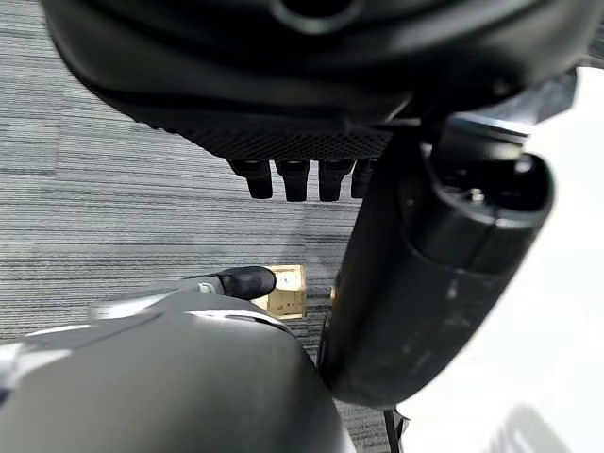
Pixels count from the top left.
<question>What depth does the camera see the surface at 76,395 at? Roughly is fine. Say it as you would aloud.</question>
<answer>seven centimetres</answer>
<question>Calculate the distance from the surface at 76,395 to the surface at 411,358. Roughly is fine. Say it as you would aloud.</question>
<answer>eight centimetres</answer>
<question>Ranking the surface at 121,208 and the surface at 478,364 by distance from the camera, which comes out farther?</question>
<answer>the surface at 121,208</answer>
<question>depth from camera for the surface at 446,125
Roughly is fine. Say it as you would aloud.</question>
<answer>five centimetres</answer>
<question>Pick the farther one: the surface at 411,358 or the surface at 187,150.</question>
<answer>the surface at 187,150</answer>
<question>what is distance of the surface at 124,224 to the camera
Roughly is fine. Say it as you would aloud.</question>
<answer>fifty-six centimetres</answer>
